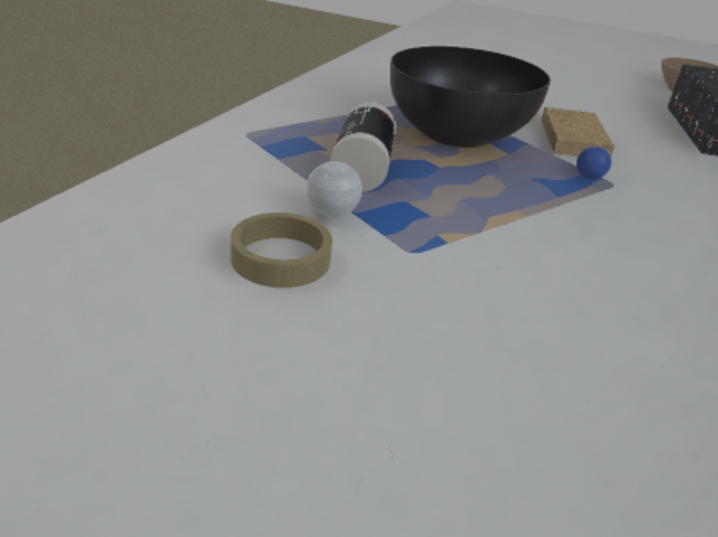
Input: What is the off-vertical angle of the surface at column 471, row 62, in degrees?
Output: 8 degrees.
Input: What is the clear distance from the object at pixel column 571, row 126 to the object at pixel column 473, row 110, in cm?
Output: 4 cm.
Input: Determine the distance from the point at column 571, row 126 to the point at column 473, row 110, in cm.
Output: 20 cm.
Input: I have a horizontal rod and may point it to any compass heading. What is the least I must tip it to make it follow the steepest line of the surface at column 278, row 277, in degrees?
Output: 90 degrees.
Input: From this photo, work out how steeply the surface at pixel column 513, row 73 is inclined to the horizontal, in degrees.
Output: 82 degrees.
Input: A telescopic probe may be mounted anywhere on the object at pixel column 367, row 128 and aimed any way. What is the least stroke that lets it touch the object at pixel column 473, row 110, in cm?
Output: 2 cm.
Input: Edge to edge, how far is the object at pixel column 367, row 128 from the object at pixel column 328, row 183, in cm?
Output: 3 cm.
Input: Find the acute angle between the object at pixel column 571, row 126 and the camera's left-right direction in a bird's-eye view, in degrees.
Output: 84 degrees.
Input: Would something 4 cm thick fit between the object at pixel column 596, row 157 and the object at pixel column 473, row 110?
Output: Yes.
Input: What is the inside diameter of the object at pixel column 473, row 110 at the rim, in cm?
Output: 20 cm.
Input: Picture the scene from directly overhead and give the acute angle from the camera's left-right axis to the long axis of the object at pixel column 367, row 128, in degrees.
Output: 83 degrees.
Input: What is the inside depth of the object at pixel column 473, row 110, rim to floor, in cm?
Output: 9 cm.
